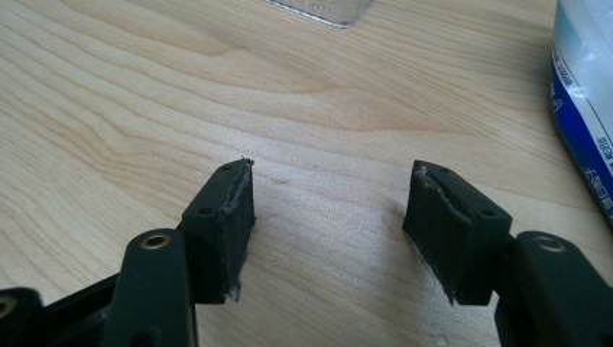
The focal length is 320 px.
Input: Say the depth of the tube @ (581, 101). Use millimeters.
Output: The depth is 114 mm.
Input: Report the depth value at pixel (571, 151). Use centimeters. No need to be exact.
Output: About 12 cm.
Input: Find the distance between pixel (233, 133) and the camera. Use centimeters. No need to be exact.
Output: Looks like 13 cm.
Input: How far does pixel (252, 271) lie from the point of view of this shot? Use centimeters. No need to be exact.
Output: Estimated at 10 cm.
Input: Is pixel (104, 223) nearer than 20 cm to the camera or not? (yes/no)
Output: Yes.
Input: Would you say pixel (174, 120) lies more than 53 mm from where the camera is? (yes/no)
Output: Yes.
